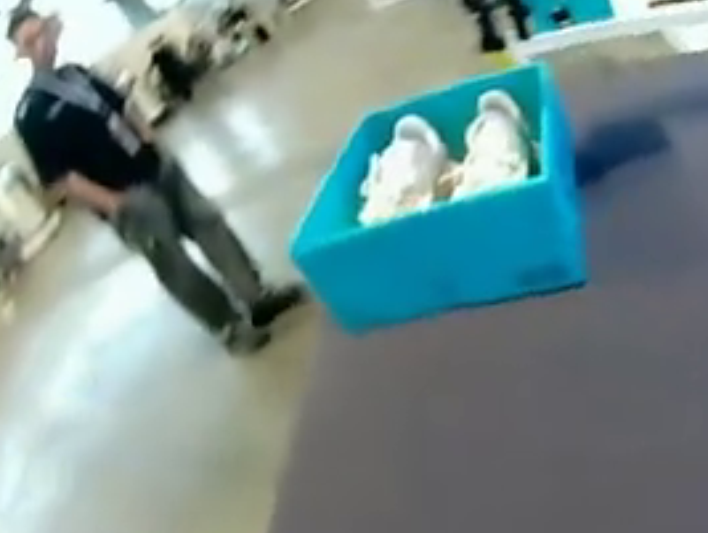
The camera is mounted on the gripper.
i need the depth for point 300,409 0.64 m
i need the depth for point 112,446 2.43 m
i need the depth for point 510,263 0.57 m
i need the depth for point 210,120 6.64 m
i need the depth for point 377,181 0.76 m
